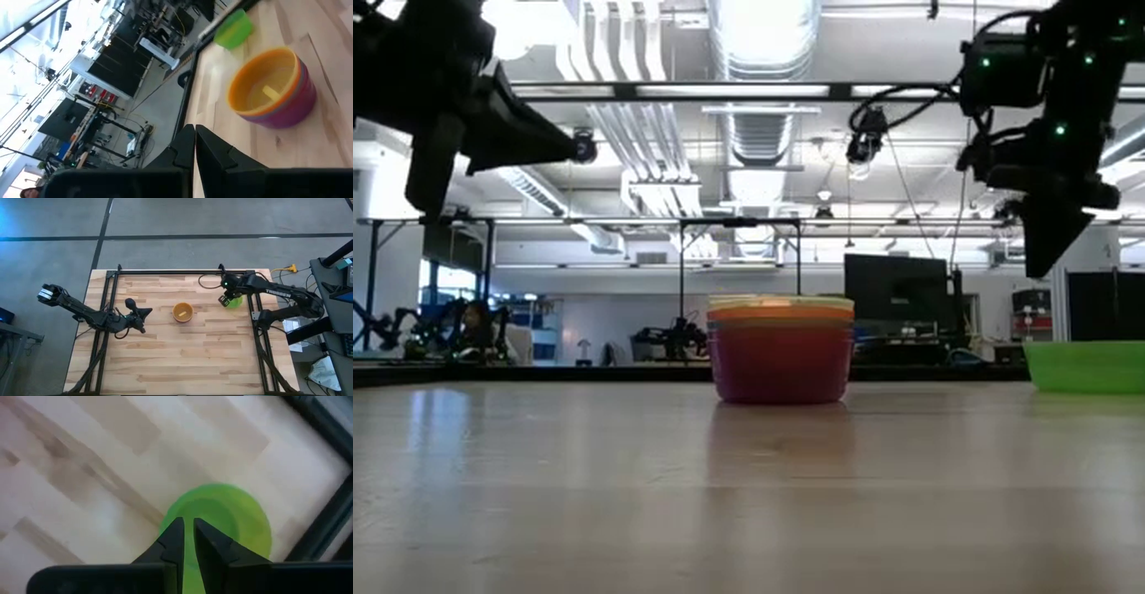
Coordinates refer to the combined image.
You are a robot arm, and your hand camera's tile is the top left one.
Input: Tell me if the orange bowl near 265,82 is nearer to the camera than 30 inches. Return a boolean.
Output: true
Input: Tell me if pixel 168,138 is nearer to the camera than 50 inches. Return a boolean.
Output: false
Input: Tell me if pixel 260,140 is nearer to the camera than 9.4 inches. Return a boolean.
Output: false
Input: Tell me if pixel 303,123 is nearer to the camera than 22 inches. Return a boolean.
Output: true
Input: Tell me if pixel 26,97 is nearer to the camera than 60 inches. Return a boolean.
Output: false
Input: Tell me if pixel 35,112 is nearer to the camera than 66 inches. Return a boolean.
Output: false
